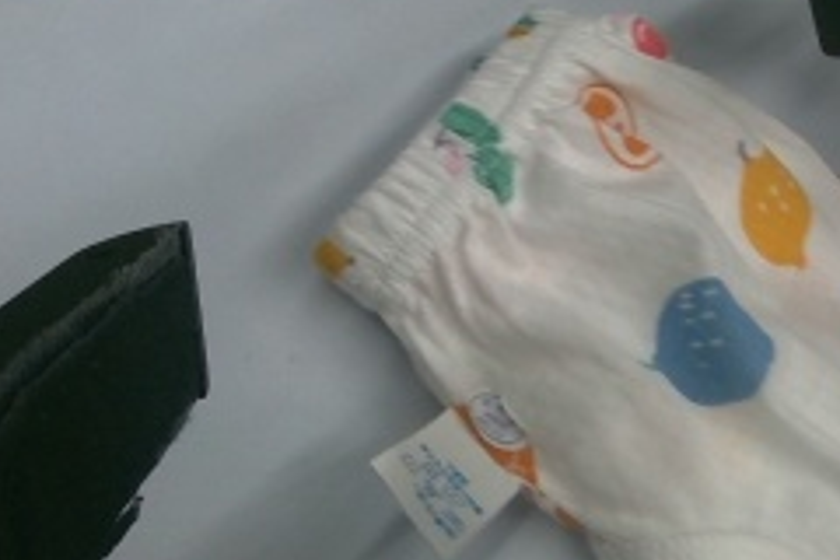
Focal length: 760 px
What's the grasp width for the small white care label at pixel (456, 488)?
Answer:
~2.1 cm
What's the distance to the small white care label at pixel (456, 488) from the camera position?
Answer:
~14.2 cm
